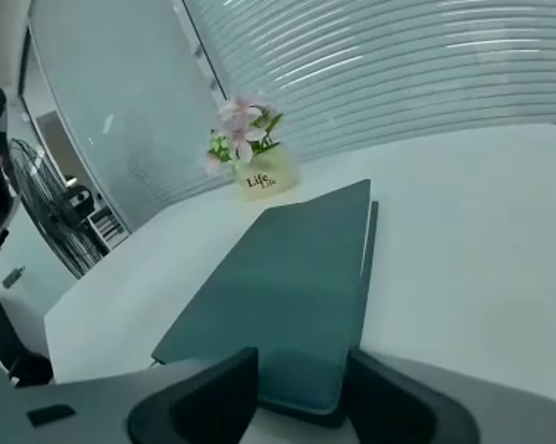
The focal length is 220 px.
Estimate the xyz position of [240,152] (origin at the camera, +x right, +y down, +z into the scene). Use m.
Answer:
(-0.056, -0.104, 0.324)

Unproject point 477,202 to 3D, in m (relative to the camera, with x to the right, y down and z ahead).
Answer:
(0.197, -0.024, 0.172)

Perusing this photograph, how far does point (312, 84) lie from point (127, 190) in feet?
3.286

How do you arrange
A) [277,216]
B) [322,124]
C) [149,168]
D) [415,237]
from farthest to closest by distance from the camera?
[149,168] → [322,124] → [277,216] → [415,237]

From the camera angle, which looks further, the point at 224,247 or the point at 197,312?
the point at 224,247

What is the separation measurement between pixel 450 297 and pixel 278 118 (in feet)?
1.067

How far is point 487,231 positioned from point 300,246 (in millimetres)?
158

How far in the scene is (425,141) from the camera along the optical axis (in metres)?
0.368

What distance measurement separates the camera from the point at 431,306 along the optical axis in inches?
4.47

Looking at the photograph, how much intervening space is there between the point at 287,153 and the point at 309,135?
0.522ft

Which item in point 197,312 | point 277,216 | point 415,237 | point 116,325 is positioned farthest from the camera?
point 116,325

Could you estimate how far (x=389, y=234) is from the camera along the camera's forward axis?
0.630ft

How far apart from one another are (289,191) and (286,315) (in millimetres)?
300

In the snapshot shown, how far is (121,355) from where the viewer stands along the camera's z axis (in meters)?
0.196

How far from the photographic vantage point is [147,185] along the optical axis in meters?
0.914

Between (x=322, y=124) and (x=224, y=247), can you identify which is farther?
(x=322, y=124)

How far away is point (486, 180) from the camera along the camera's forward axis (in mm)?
194

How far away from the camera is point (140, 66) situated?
0.596 m

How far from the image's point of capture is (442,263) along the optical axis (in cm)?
13.7

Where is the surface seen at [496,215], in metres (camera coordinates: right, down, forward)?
(0.195, -0.011, 0.146)

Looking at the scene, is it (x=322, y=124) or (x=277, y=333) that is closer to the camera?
(x=277, y=333)

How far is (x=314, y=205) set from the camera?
0.687ft

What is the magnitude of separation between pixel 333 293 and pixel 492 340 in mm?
95
